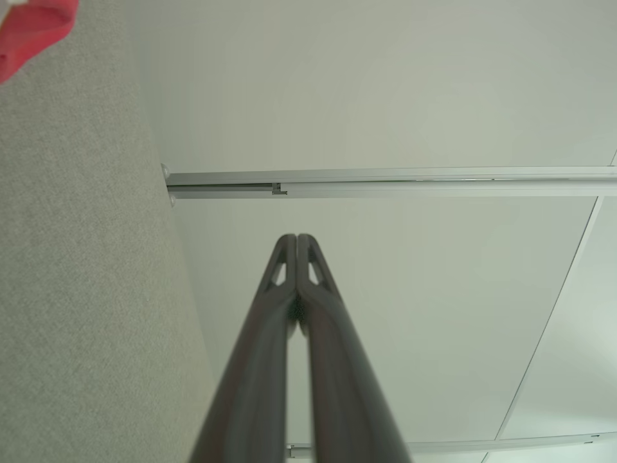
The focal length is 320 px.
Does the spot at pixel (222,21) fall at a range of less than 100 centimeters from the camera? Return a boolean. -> true
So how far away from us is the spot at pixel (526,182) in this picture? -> approximately 70.9 centimeters
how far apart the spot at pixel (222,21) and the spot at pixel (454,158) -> approximately 54.7 centimeters
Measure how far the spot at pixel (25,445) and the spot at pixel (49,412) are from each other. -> approximately 2.1 centimeters
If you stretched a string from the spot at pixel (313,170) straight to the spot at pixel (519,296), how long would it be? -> approximately 66.1 centimeters
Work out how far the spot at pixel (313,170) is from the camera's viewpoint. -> approximately 70.3 centimeters
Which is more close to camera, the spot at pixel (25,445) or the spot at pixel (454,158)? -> the spot at pixel (25,445)
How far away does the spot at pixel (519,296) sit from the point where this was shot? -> approximately 85.6 centimeters
